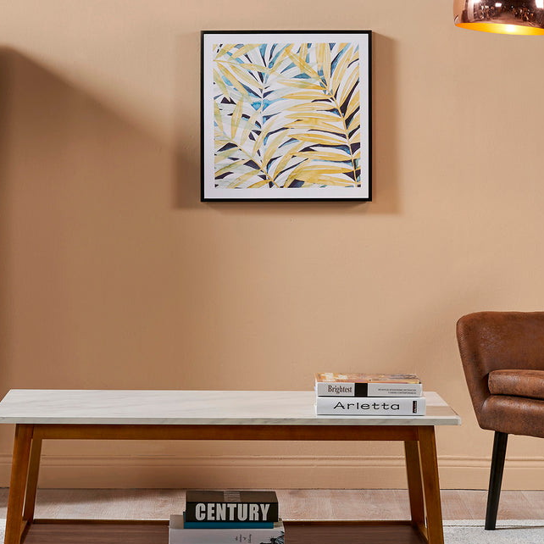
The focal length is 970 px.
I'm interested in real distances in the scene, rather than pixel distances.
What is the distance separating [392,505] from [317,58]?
5.34 feet

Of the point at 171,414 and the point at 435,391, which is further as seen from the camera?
the point at 435,391

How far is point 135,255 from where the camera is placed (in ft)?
11.8

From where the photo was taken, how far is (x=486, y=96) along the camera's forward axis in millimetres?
3609

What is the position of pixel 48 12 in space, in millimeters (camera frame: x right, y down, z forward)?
(-829, -964, 3528)

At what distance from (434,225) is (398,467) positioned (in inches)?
35.9

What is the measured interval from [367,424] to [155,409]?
0.53 m

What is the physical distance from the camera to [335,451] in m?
3.67

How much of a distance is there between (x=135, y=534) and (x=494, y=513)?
1.19 meters

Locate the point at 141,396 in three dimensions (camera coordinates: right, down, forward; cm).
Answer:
(-36, 34, 268)

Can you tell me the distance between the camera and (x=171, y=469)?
363cm

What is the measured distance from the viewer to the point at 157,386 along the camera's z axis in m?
3.63

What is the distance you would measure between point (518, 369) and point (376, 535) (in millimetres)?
804

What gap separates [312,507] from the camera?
3398 mm

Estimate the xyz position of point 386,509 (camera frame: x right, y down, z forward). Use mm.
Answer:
(393, 814, 3369)

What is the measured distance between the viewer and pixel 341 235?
3.63m

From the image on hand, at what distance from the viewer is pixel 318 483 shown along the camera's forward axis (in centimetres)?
365

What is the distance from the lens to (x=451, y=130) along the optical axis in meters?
3.62

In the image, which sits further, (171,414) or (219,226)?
(219,226)

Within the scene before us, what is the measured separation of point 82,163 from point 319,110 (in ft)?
2.96

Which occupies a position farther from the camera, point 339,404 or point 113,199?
point 113,199
